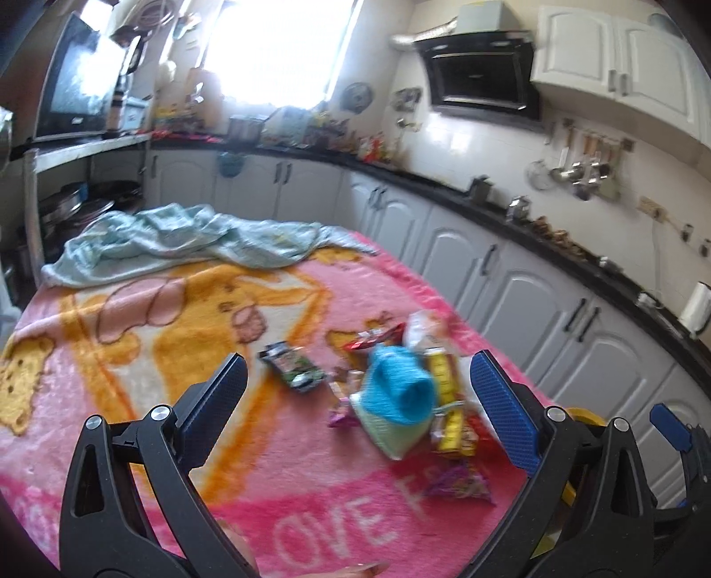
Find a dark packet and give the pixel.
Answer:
(293,369)

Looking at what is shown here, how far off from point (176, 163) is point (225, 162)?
0.298 m

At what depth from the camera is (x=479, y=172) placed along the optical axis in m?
1.513

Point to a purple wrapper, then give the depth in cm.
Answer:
(458, 483), 19.2 cm

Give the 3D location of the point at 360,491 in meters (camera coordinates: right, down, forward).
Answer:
(0.004, 0.186, 0.193)

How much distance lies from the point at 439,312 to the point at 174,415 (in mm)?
497

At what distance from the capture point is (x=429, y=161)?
1.841 meters

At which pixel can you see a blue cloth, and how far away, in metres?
[402,391], 0.218 metres

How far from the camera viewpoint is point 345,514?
6.64 inches

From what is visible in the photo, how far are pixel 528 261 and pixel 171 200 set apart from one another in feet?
5.796

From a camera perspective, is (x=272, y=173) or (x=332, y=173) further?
(x=332, y=173)

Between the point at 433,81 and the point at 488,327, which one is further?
the point at 433,81

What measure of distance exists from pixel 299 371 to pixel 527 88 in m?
1.641

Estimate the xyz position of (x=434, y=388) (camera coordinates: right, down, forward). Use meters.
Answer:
(0.067, 0.090, 0.215)

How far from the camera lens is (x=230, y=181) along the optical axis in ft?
4.622

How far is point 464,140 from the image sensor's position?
1573 millimetres

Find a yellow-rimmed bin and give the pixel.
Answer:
(582,416)

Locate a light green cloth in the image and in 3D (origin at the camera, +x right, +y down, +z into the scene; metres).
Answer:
(178, 240), at (-0.343, -0.082, 0.446)

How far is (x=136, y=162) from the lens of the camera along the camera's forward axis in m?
1.018

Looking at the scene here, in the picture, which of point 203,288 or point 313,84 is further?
point 313,84

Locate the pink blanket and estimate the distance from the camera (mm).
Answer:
(133, 338), 256 mm

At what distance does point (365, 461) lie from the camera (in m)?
0.223

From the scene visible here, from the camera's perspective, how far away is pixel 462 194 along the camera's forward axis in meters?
1.522
